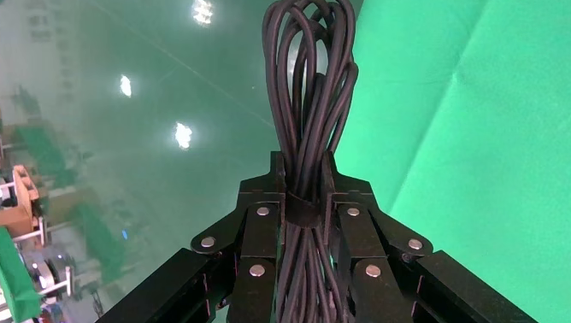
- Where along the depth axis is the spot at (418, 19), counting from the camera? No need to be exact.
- 340 mm.
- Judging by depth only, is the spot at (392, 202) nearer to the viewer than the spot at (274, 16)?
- No.
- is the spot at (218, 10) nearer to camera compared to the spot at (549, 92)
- No.
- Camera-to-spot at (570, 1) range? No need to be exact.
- 269 mm.
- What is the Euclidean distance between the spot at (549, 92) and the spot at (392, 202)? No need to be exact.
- 179 mm.
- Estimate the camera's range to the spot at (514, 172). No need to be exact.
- 324 mm.
